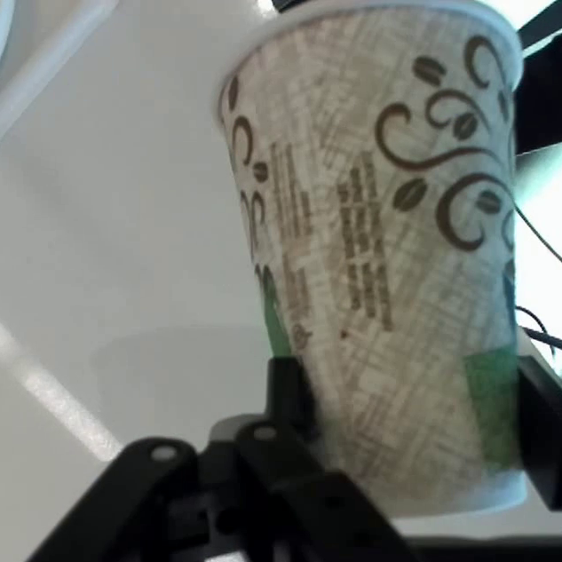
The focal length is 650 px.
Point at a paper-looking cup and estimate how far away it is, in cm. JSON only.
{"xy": [371, 267], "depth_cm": 14.7}
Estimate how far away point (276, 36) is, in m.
0.146
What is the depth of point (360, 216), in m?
0.146
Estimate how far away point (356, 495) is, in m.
0.098
